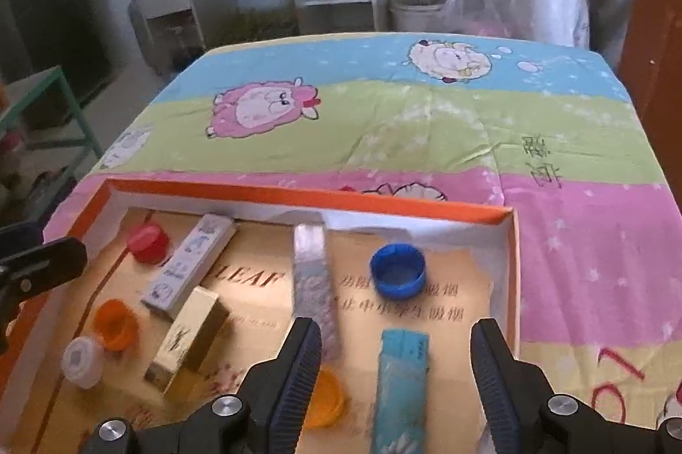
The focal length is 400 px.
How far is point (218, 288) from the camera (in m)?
0.219
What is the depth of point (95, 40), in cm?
189.1
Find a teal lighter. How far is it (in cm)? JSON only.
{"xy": [397, 443], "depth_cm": 14.9}
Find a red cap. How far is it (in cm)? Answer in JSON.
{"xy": [150, 243], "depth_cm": 23.4}
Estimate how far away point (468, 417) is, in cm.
16.4
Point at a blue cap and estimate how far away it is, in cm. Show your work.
Pixel: (397, 267)
Endpoints: (397, 243), (397, 300)
Apparent size = 300 - 243 = 57 px
Actual size ≈ 3.2 cm
Depth = focal length × actual size / apparent size = 400 × 3.2 / 57 = 22.5 cm
